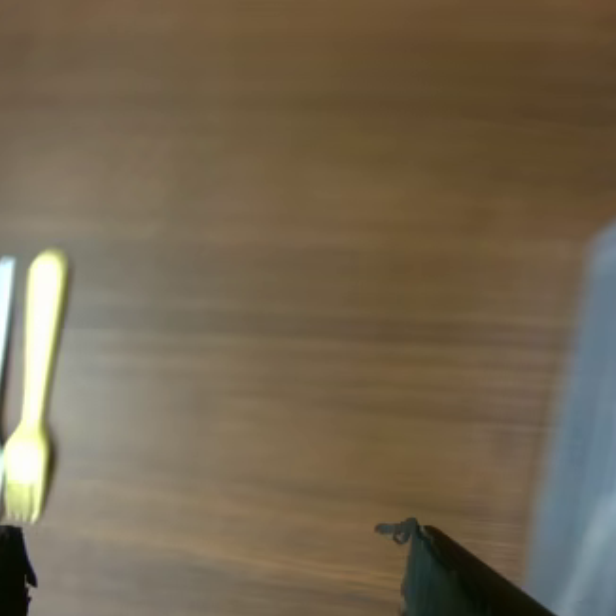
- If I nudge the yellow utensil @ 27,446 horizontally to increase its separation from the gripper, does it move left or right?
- Left
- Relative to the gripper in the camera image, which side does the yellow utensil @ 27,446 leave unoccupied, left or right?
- Right
